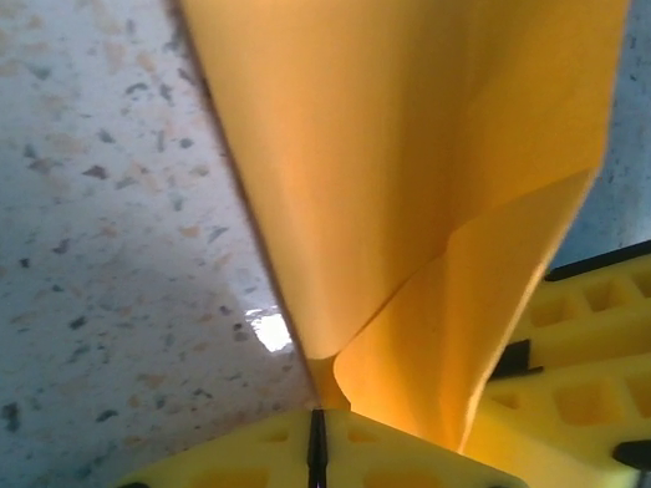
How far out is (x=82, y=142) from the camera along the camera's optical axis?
0.064m

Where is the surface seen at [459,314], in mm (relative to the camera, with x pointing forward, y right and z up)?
(85, 24, -12)

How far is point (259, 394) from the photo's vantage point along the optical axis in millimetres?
89

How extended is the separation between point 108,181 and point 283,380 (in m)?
0.048

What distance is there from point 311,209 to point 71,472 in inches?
2.23

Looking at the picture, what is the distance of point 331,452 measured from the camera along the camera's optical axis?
71mm

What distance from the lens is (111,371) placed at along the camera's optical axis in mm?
72

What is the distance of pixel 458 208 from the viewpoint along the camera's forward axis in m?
0.104

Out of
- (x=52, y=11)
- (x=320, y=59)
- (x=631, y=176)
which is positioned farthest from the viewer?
(x=631, y=176)

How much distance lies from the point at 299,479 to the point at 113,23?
2.58 inches

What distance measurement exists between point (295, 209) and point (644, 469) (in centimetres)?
7.0

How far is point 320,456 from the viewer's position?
74mm

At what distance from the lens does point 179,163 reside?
7.2 centimetres

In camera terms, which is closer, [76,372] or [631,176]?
[76,372]

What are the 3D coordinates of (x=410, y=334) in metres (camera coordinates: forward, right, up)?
(0.100, 0.017, -0.019)

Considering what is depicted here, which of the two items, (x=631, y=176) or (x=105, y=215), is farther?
(x=631, y=176)

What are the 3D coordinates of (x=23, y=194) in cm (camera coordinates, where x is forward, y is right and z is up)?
(6.1, -3.9, 0.6)

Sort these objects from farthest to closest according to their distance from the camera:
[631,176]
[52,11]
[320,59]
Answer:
[631,176]
[320,59]
[52,11]

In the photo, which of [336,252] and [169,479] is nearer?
[169,479]

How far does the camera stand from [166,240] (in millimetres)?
73

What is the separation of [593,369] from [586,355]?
14 millimetres

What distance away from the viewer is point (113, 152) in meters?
0.066

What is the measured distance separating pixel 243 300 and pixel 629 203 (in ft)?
0.478
